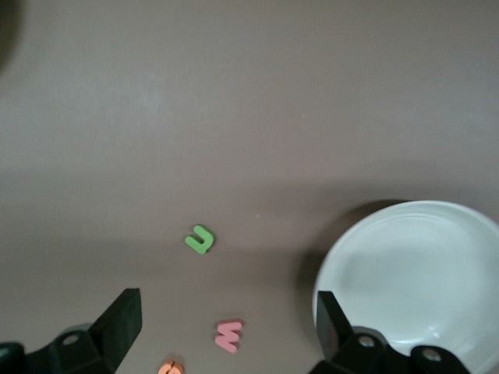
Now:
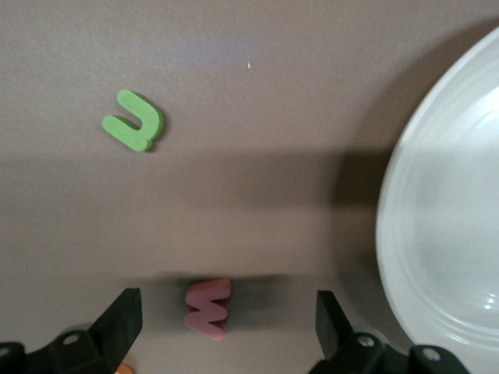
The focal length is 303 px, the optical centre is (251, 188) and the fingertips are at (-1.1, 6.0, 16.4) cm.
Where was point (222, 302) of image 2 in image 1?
[237, 332]
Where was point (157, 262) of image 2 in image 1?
[204, 308]
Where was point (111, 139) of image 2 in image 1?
[189, 248]
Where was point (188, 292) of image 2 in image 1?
[218, 325]
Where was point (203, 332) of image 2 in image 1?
[225, 348]
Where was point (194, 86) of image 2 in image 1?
[230, 224]
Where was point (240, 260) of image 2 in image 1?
[247, 309]
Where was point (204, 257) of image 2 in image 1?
[228, 306]
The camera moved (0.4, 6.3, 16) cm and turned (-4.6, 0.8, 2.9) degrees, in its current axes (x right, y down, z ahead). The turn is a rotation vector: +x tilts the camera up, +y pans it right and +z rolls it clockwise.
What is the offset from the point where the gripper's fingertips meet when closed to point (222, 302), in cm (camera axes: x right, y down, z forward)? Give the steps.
Same point in image 1: (237, 332)
Lens distortion: small
With the camera's turn undone = (237, 332) rotated by (4.6, -0.8, -2.9) degrees = (240, 304)
Disparity in x = 240 - 222 = 18 px
Pixels from centre = 240 - 251 = -11 px
Depth = (focal length × move right - pixels from centre × move ahead) / disparity = (303 × 0.4 - (-11) × 16) / 18 = (121.2 - (-176)) / 18 = 297.2 / 18 = 16.5 cm
Right of the camera = (x - centre x) × depth / focal length = (222 - 251) × 16.5 / 303 = -1.6 cm
Down from the camera = (y - centre y) × depth / focal length = (302 - 188) × 16.5 / 303 = 6.2 cm
Offset = (right, down, depth) - fingertips = (-1.6, 6.2, 16.5) - (-1.1, 6.0, 16.4) = (-0.5, 0.2, 0.1) cm
Is that point where the fingertips would close? yes
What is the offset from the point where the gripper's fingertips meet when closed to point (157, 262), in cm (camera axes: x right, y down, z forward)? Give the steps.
Same point in image 1: (204, 308)
Lens distortion: small
With the camera's turn undone = (204, 308) rotated by (4.6, -0.8, -2.9) degrees = (206, 283)
Disparity in x = 206 - 157 = 49 px
Pixels from centre = 206 - 251 = -45 px
Depth = (focal length × move right - pixels from centre × move ahead) / disparity = (303 × 0.4 - (-45) × 16) / 49 = (121.2 - (-720)) / 49 = 841.2 / 49 = 17.2 cm
Right of the camera = (x - centre x) × depth / focal length = (157 - 251) × 17.2 / 303 = -5.3 cm
Down from the camera = (y - centre y) × depth / focal length = (262 - 188) × 17.2 / 303 = 4.2 cm
Offset = (right, down, depth) - fingertips = (-5.3, 4.2, 17.2) - (-1.1, 6.0, 16.4) = (-4.2, -1.8, 0.8) cm
Is that point where the fingertips would close? maybe
